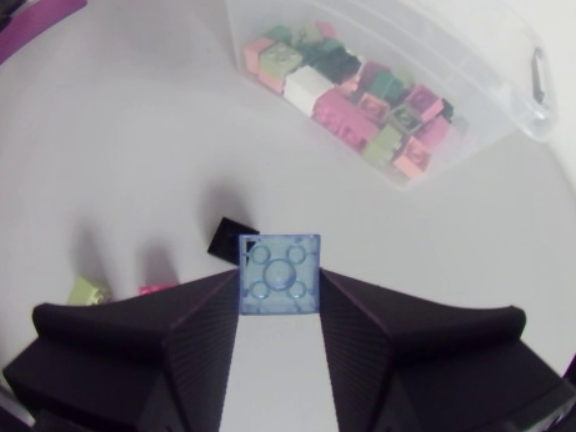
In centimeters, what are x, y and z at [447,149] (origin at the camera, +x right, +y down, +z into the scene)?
(11.9, -4.8, 18.3)

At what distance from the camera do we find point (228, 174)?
255mm

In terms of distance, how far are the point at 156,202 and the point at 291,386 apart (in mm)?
197

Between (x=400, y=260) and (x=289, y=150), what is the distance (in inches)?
5.90

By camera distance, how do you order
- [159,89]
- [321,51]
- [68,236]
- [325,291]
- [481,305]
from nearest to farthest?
[325,291]
[321,51]
[68,236]
[481,305]
[159,89]

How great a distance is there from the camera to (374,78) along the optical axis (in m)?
0.178

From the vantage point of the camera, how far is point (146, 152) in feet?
0.822

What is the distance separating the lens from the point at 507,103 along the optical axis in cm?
10.7

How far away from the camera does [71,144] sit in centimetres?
24.2

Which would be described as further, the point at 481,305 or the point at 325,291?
the point at 481,305

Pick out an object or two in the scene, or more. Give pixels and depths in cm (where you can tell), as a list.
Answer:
- black brick (234, 236)
- light blue brick (280, 275): 10.1 cm

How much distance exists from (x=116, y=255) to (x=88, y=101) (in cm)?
19.9

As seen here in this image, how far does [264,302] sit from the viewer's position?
3.95 inches

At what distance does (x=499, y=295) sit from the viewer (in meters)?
0.254

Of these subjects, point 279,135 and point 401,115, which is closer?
point 401,115

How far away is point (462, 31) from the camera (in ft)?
0.693

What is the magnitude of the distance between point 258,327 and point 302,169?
14.8 cm

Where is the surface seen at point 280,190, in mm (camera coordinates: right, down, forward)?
(-7, -23, 257)
